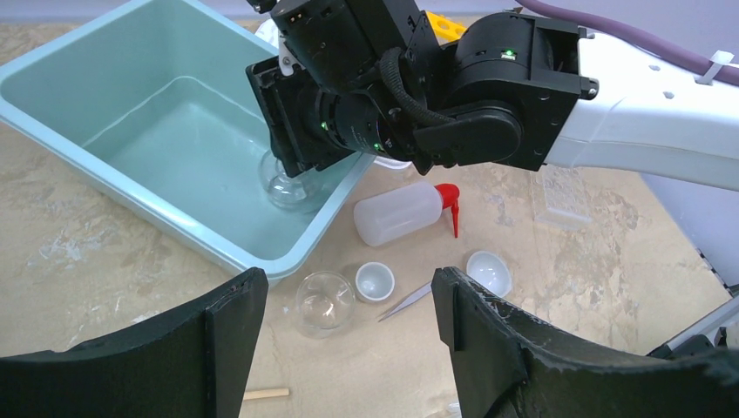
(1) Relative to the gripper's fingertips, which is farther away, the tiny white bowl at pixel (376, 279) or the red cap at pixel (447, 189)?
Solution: red cap
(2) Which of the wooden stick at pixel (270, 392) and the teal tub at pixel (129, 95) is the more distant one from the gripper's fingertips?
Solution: teal tub
